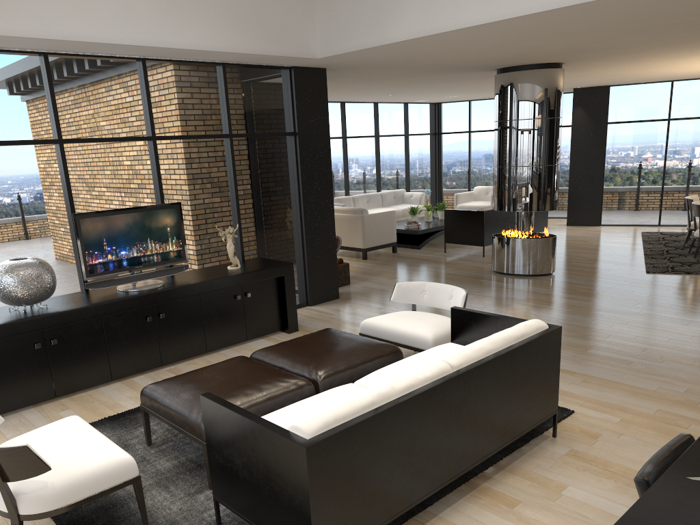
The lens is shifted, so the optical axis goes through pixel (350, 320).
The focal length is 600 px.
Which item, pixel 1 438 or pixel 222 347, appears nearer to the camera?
pixel 1 438

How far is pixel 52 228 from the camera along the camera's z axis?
209 inches

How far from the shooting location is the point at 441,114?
1445cm

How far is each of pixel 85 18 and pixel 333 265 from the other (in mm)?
3803

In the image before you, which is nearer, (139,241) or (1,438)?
(1,438)

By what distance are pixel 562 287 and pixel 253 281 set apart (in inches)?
159

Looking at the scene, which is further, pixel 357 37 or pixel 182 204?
pixel 182 204

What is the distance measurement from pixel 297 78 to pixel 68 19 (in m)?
2.68

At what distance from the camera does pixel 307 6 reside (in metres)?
5.97

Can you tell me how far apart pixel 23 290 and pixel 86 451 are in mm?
2128

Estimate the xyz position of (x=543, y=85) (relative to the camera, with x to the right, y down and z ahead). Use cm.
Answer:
(245, -297, 764)

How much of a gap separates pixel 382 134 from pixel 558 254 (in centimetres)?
544

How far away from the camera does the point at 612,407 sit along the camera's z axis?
427 cm

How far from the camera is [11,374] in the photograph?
462 cm

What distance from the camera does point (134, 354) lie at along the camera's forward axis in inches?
208

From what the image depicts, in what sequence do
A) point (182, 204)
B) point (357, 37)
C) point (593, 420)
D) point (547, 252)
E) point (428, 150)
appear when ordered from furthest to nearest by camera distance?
1. point (428, 150)
2. point (547, 252)
3. point (182, 204)
4. point (357, 37)
5. point (593, 420)

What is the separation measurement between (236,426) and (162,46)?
3757mm

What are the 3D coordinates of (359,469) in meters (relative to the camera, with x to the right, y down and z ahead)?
(0.04, 0.64, 2.60)

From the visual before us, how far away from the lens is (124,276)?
17.4ft

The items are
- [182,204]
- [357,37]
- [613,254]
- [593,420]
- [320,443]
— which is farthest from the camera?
[613,254]

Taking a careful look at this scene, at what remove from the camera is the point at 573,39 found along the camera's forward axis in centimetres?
577

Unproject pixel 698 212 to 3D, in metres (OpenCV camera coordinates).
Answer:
(5.04, -1.57, 8.74)

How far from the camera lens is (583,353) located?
5352mm
